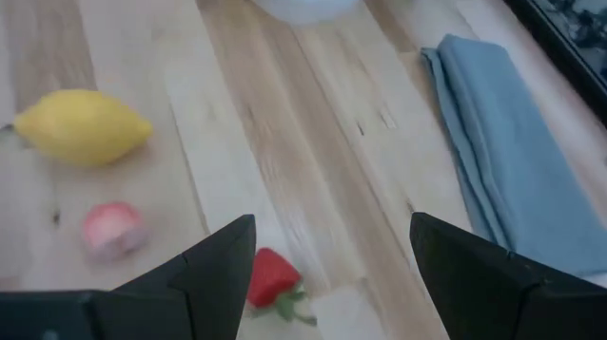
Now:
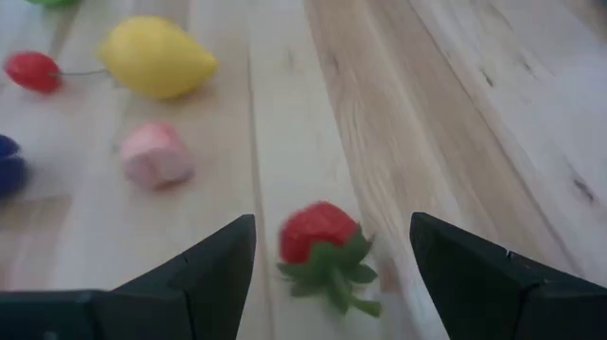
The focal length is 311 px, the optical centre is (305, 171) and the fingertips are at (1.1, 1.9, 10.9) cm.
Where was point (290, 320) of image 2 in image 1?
[254, 334]
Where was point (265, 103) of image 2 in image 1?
[198, 158]
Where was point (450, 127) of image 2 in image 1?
[339, 171]
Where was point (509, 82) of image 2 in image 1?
[373, 132]
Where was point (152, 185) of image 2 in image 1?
[115, 256]
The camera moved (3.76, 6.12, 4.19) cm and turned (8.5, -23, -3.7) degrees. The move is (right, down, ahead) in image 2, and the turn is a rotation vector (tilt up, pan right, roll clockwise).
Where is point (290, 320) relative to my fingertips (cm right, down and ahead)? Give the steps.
In image 1: (254, 334)
Lens distortion: small
Without the rotation = (254, 334) rotated by (-8.5, 23, 3.7) degrees = (369, 401)
Disparity in y = 401 - 320 = 81 px
Pixels from centre = 401 - 171 = 230 px
Depth = (focal length · move down - pixels from centre · move ahead) / disparity = (311 · 6.12 - 230 · 4.19) / 81 = (1903.32 - 963.7) / 81 = 939.62 / 81 = 11.6 cm
Right of the camera = (x - centre x) · depth / focal length = (290 - 305) · 11.6 / 311 = -0.6 cm
Down from the camera = (y - centre y) · depth / focal length = (320 - 171) · 11.6 / 311 = 5.6 cm
From the fingertips = (right, down, depth) - fingertips = (-0.6, 5.6, 11.6) - (1.1, 1.9, 10.9) = (-1.7, 3.7, 0.7) cm
Between the fingers? no
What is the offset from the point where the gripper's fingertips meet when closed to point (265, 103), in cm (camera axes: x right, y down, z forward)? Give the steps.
In image 1: (198, 158)
Lens distortion: small
Without the rotation = (198, 158) rotated by (-8.5, 23, 3.7) degrees = (326, 202)
Disparity in y = 202 - 103 = 99 px
Pixels from centre = 202 - 171 = 31 px
Depth = (focal length · move down - pixels from centre · move ahead) / disparity = (311 · 6.12 - 31 · 4.19) / 99 = (1903.32 - 129.89) / 99 = 1773.43 / 99 = 17.9 cm
Right of the camera = (x - centre x) · depth / focal length = (265 - 305) · 17.9 / 311 = -2.3 cm
Down from the camera = (y - centre y) · depth / focal length = (103 - 171) · 17.9 / 311 = -3.9 cm
From the fingertips = (right, down, depth) - fingertips = (-2.3, -3.9, 17.9) - (1.1, 1.9, 10.9) = (-3.4, -5.8, 7.0) cm
Between the fingers? no
